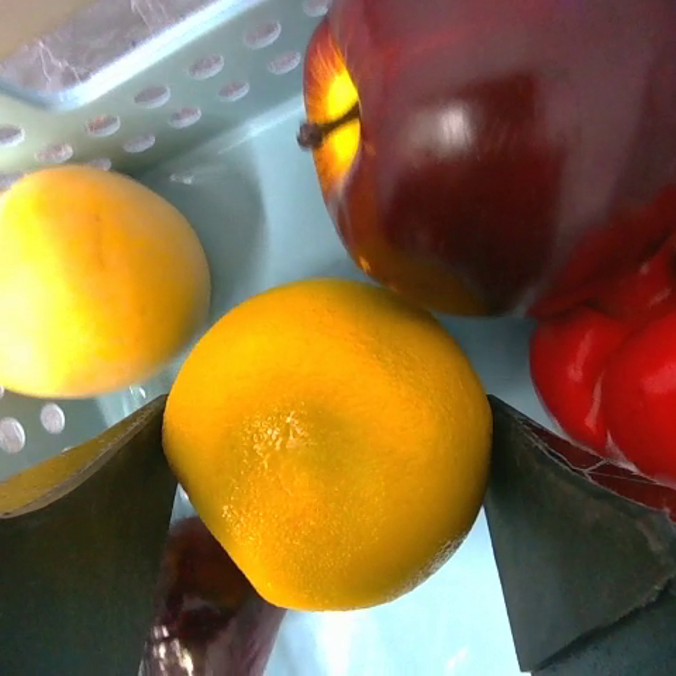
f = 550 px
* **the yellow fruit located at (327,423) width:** 6.3 cm
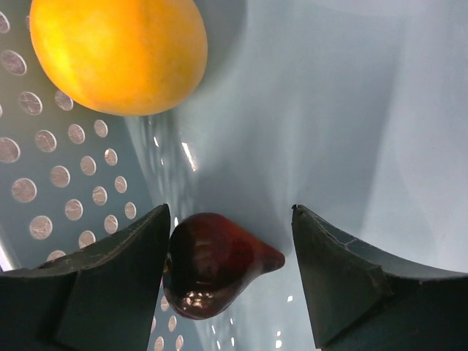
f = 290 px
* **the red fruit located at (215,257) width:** 4.8 cm
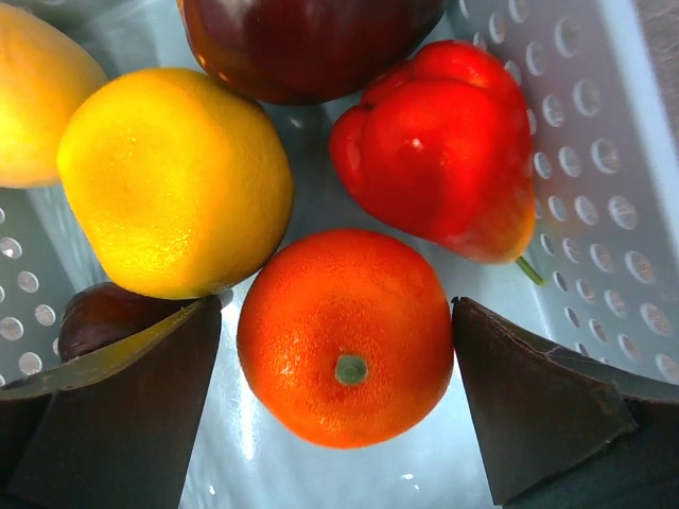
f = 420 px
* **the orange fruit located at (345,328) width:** 6.7 cm
